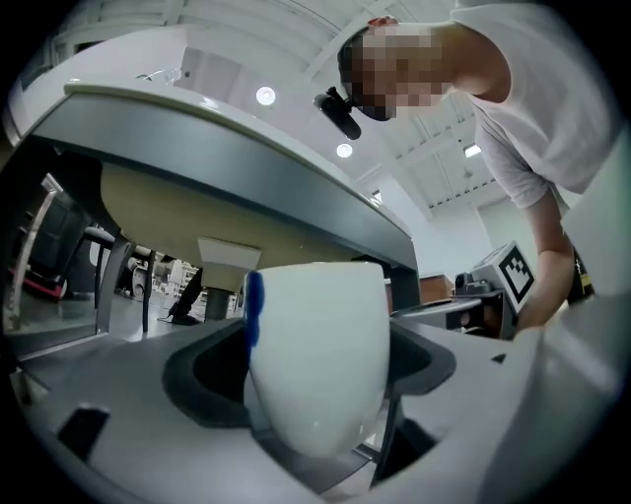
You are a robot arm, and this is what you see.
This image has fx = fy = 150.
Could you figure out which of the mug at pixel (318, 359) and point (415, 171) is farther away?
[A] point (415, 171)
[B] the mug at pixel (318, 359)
A
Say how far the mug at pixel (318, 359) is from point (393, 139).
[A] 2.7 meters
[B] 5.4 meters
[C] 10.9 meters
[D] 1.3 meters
A
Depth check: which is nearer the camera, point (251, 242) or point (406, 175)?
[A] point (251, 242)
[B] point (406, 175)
A
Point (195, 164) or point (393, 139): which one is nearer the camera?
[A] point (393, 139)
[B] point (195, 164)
B
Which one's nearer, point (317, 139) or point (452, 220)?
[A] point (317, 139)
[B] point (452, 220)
B
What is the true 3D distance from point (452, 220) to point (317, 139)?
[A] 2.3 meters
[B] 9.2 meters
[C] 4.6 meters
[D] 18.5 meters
C
